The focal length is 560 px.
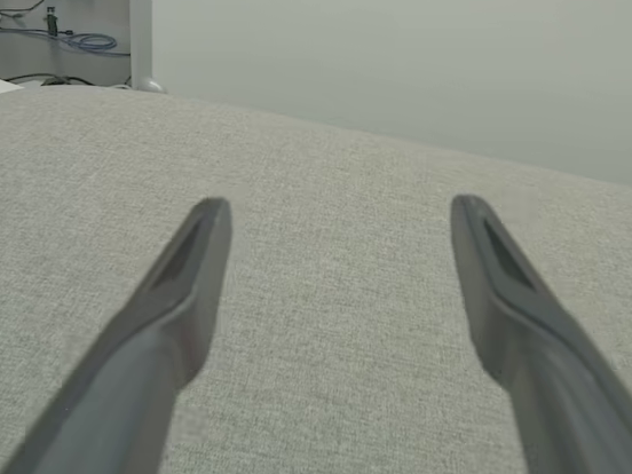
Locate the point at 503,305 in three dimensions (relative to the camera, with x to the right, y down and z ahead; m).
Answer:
(0.027, 0.010, 0.082)

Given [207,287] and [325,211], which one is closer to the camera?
[207,287]

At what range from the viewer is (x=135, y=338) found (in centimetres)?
7.6

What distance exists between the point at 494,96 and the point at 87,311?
21.59 inches

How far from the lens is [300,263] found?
1.010 feet

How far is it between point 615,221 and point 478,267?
14.10 inches

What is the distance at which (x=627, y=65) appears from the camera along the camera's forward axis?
1.987 feet

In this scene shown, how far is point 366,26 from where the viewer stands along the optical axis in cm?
63.7

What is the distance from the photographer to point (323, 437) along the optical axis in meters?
0.234

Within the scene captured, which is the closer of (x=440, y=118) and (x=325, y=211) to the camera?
(x=325, y=211)

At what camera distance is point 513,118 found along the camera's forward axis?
67.1cm

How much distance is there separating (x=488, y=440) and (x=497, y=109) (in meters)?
0.511

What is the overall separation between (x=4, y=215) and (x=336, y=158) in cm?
21.9

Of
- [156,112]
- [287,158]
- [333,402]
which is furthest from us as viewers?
[156,112]

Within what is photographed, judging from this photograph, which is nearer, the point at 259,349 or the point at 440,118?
the point at 259,349

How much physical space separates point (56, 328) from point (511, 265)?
228 millimetres

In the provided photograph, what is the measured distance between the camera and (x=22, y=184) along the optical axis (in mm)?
341

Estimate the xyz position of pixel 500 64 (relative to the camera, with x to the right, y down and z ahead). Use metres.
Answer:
(0.217, -0.203, 0.634)

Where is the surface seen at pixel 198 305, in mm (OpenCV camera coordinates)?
(-17, 10, 84)

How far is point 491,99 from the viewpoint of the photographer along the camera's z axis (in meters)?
0.662

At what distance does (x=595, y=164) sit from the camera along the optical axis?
2.249 ft

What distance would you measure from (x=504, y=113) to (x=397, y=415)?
520mm

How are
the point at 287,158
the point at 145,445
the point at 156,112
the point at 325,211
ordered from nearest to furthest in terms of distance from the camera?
the point at 145,445 < the point at 325,211 < the point at 287,158 < the point at 156,112
